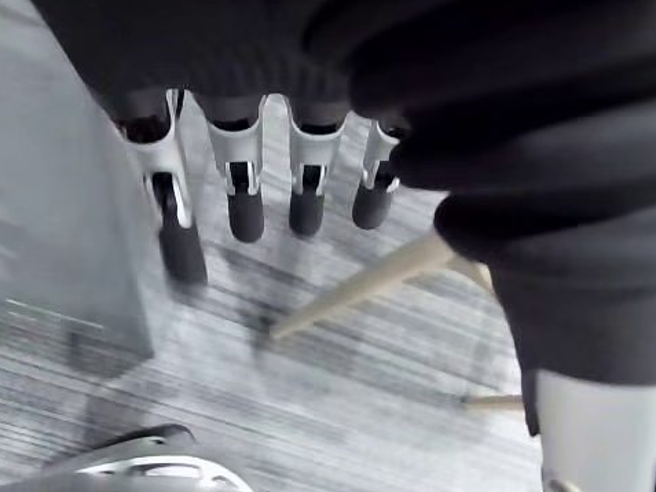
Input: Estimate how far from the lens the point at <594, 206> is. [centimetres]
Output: Around 4.8 cm
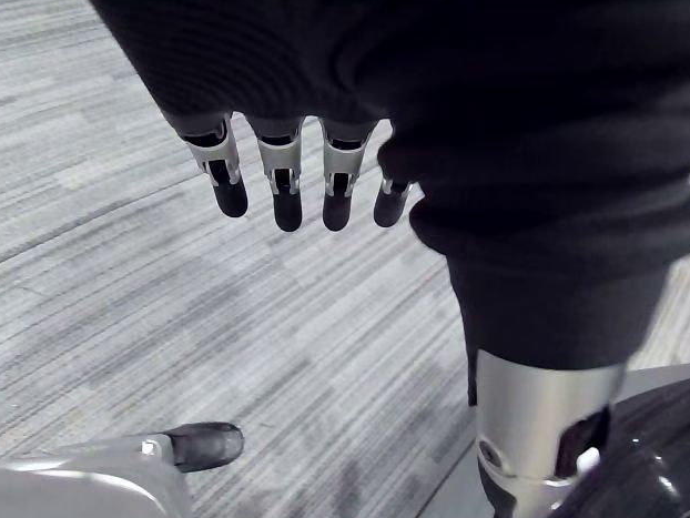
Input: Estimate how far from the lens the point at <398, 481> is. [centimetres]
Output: Around 58.0 cm
